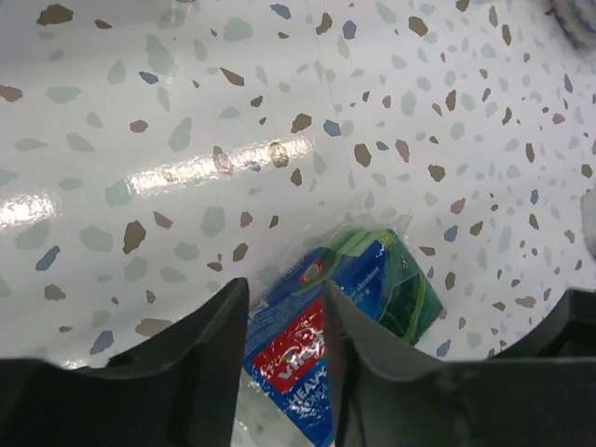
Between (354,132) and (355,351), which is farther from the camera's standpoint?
(354,132)

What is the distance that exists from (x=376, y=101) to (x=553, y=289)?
281mm

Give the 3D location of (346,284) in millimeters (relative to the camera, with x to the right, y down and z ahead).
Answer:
(24, 33, 208)

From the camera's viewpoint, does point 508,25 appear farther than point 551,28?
No

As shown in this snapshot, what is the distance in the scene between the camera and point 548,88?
1.250ft

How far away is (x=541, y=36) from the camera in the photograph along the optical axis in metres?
0.376

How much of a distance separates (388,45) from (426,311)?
0.215 metres

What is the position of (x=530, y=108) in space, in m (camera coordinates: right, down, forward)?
(0.233, -0.121, 0.369)

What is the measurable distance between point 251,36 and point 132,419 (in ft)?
0.844

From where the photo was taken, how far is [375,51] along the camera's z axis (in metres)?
0.293

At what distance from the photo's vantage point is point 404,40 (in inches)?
12.02

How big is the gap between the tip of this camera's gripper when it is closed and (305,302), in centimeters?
6.4

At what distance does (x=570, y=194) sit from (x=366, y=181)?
0.872 feet

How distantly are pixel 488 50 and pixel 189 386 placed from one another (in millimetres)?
394

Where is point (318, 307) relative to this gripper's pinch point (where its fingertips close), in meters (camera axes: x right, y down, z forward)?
(0.016, 0.021, 0.056)

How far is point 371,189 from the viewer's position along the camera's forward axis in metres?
0.291

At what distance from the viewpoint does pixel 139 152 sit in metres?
0.224

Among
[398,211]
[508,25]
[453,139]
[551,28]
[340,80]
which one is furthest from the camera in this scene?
[551,28]

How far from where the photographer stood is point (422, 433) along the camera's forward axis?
0.041 m

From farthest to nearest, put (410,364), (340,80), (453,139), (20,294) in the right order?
(453,139)
(340,80)
(20,294)
(410,364)

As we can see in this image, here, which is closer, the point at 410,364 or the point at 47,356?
the point at 410,364

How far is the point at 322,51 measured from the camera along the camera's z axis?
0.274 meters

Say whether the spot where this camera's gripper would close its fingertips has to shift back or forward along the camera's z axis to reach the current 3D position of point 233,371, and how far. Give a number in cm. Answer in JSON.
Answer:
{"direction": "back", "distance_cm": 3.4}

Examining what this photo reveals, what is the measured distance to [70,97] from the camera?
20.9 cm

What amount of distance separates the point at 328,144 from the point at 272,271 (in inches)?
4.09

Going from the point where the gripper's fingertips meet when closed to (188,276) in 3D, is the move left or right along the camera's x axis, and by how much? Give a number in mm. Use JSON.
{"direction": "left", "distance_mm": 67}

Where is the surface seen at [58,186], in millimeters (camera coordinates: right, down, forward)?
(-141, -23, 206)
